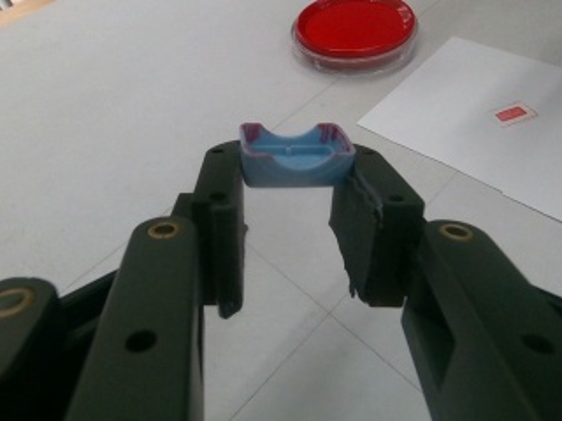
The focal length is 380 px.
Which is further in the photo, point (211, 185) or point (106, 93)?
point (106, 93)

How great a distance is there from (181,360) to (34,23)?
39.4 cm

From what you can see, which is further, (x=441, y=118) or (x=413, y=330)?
(x=441, y=118)

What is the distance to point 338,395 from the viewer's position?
0.13 meters

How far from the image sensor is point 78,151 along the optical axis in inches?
8.59

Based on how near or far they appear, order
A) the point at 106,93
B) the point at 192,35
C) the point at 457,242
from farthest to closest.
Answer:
the point at 192,35, the point at 106,93, the point at 457,242

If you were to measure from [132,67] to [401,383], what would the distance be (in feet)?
0.84

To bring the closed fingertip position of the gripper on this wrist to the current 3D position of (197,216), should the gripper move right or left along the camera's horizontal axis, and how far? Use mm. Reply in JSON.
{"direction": "left", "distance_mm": 18}

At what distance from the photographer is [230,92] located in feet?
0.79

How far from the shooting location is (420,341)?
78 millimetres

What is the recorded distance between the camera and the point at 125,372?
46 millimetres

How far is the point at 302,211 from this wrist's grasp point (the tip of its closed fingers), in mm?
72

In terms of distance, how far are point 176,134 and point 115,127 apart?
0.138 feet

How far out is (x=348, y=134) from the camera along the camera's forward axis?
20.7 centimetres

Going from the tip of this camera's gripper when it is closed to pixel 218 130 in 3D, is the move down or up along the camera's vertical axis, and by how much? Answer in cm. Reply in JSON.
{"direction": "up", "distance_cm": 4.1}

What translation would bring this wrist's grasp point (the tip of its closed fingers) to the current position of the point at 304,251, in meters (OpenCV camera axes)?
(0.010, 0.022, 0.058)

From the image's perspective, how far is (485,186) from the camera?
0.18 meters

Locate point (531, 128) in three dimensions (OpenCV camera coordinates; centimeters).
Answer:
(12.6, -4.1, 19.7)

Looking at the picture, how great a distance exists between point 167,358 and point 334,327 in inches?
4.16

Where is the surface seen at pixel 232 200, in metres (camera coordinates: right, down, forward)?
(-0.010, -0.002, 0.082)

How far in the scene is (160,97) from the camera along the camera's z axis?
0.24m

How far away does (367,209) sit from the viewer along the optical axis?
8.7cm

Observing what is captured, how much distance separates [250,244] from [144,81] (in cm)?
15.6

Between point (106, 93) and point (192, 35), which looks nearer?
point (106, 93)

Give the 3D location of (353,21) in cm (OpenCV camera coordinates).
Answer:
(4.8, -12.4, 25.1)

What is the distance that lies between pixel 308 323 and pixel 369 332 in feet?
0.07

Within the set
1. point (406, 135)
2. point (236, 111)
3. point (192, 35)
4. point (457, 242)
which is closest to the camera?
point (457, 242)
